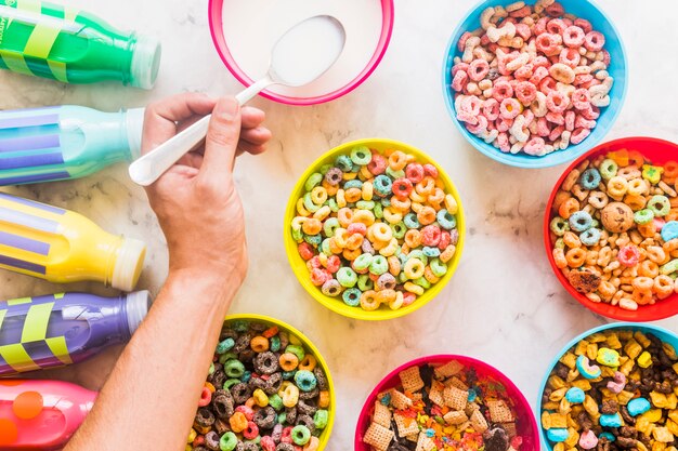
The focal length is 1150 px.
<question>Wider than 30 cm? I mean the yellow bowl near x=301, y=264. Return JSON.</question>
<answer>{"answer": false}</answer>
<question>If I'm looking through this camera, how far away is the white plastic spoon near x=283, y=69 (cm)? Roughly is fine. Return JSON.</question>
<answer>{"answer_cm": 81}</answer>
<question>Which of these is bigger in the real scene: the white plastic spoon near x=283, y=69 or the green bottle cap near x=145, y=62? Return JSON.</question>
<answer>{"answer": "white plastic spoon"}</answer>
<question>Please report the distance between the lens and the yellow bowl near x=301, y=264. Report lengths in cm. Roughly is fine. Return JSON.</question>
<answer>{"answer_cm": 83}</answer>
